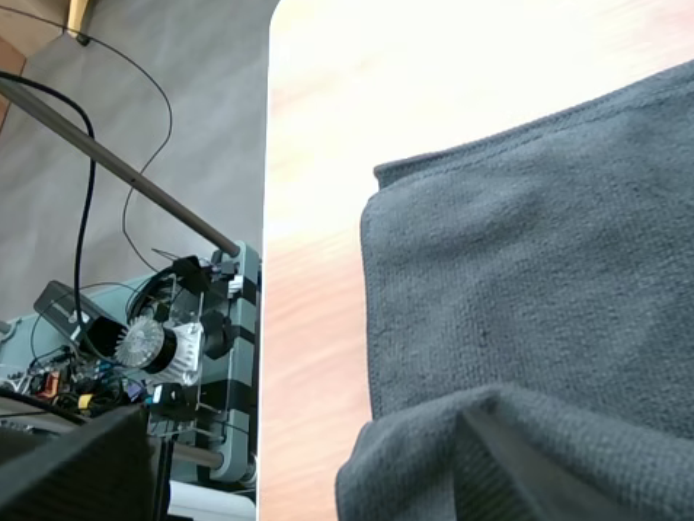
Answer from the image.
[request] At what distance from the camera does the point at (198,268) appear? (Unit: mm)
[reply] 880 millimetres.
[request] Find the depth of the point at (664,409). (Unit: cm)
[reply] 17.1 centimetres.
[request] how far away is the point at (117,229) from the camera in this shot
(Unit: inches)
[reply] 70.1 inches.
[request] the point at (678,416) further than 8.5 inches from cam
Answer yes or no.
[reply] No.
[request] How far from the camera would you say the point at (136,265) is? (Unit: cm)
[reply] 164.3 centimetres.
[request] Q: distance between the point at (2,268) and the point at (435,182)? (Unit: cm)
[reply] 218.3 centimetres.
